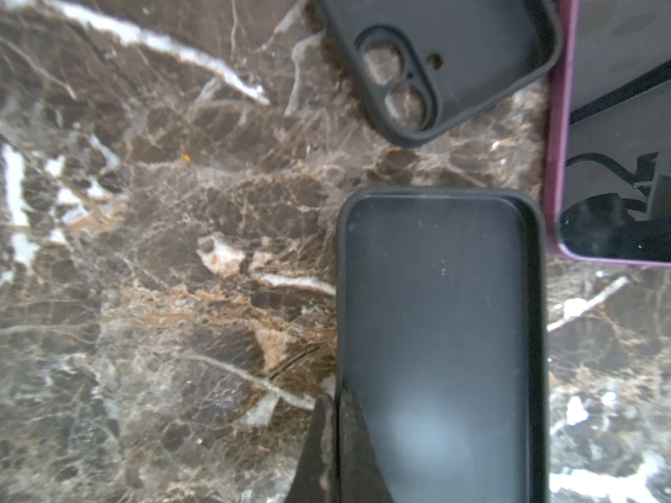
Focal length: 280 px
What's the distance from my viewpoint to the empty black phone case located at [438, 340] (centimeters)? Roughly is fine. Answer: Estimated at 11 cm.
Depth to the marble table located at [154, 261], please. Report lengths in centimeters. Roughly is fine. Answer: Depth: 10 cm.
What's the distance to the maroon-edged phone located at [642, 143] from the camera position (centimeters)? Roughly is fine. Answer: Approximately 11 cm.
